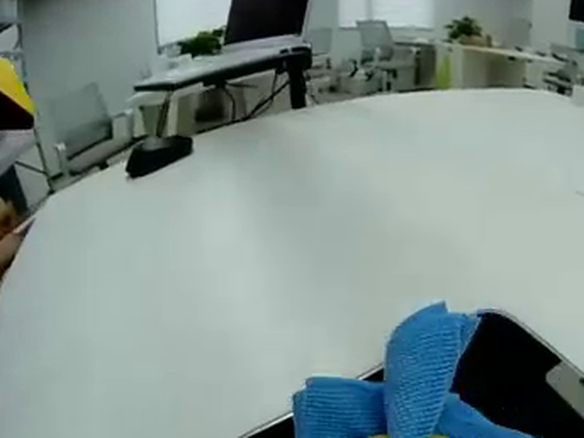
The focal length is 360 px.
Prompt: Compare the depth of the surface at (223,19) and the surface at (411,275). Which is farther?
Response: That's the surface at (223,19).

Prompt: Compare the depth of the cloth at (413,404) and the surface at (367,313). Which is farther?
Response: That's the surface at (367,313).

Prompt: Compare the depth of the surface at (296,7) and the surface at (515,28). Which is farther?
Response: That's the surface at (515,28).

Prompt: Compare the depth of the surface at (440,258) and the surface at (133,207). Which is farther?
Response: That's the surface at (133,207).

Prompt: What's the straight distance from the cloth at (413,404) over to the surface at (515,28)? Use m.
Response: Close to 6.557 metres.

